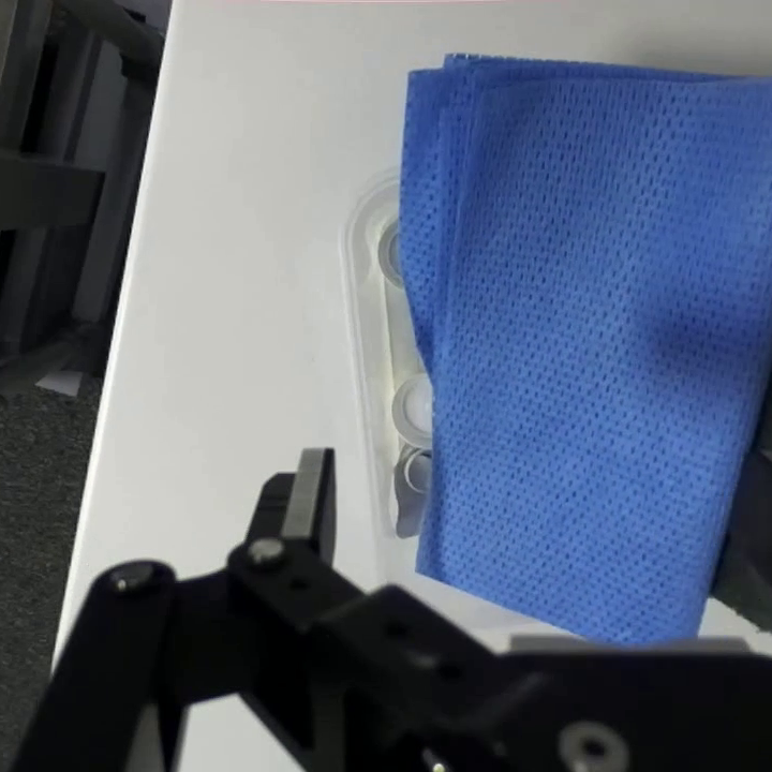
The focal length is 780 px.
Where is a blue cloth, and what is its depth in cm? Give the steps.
Position in the image: (609, 180)
Opposite edges: (417, 342), (770, 363)
Span in pixels = sqrt((770 - 417)**2 + (363 - 342)**2) = 354 px
True span ~ 12.0 cm
Distance from the camera = focal length * true span / span in pixels = 780 * 12.0 / 354 = 26.4 cm
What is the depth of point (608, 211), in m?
0.25
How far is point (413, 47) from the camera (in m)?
0.30
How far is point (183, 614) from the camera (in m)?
0.11
